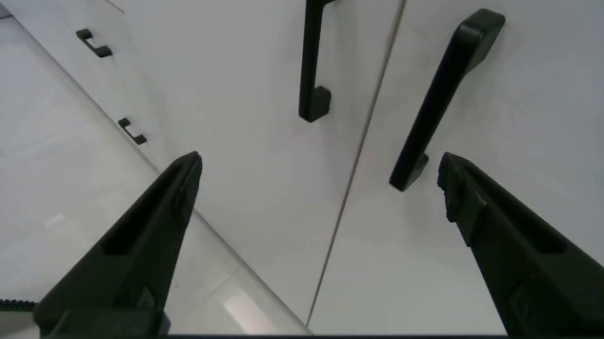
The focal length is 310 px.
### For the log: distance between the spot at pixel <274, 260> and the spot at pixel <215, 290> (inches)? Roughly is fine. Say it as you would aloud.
twelve inches

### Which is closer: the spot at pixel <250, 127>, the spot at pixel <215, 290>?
the spot at pixel <250, 127>

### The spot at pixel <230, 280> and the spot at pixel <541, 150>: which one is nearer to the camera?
the spot at pixel <541, 150>

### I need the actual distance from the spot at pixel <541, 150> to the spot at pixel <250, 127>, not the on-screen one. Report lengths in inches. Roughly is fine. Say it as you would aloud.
nine inches

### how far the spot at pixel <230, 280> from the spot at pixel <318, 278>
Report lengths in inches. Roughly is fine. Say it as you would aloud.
sixteen inches

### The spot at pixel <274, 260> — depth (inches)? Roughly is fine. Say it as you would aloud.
eighteen inches

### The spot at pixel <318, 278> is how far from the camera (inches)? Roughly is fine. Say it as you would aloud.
fifteen inches

